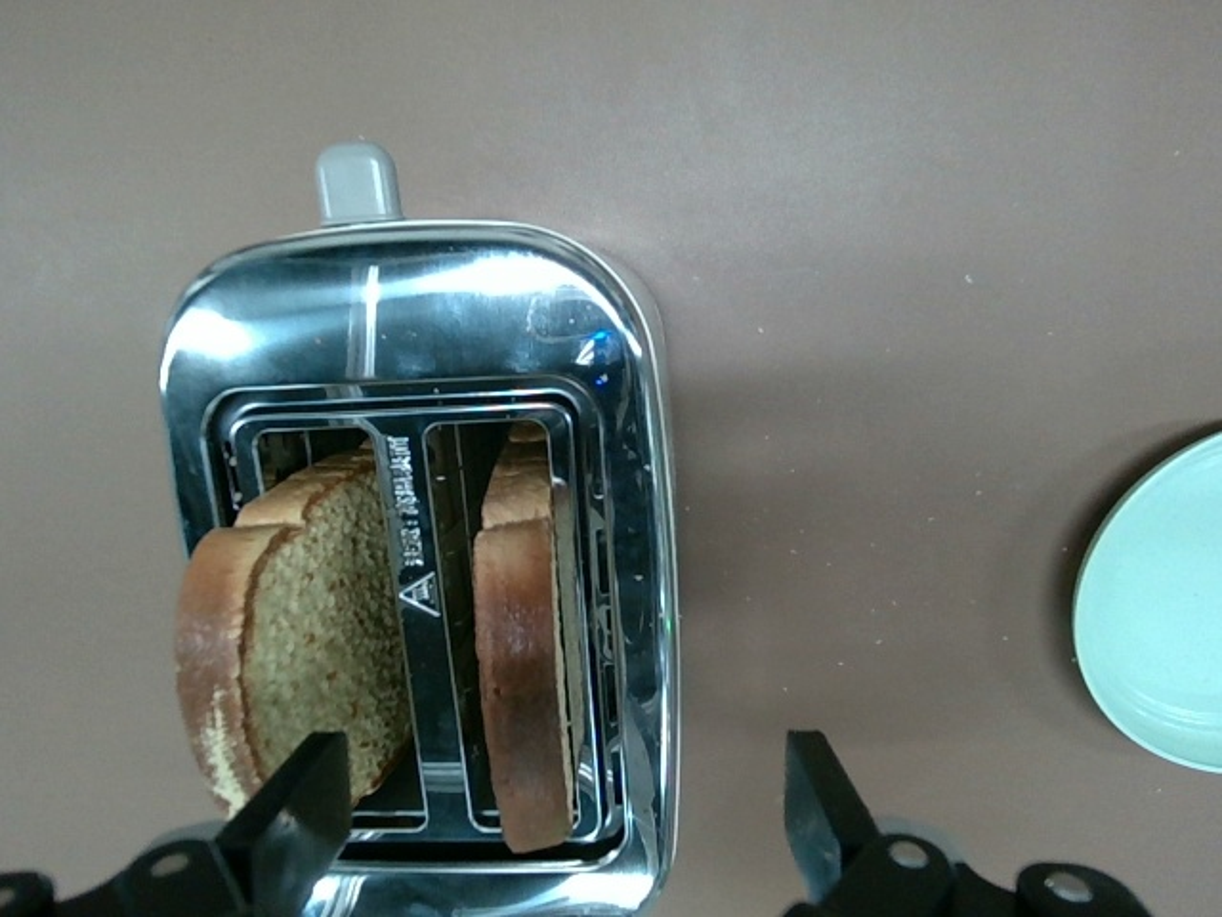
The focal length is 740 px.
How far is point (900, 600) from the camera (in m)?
0.410
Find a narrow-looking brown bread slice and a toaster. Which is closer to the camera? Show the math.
Narrow-looking brown bread slice: at (520, 650), depth ≈ 18.5 cm
Toaster: at (401, 335), depth ≈ 20.6 cm
Depths: 18.5 < 20.6
Closer to the camera: narrow-looking brown bread slice
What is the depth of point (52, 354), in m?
0.406
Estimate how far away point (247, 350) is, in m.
0.210
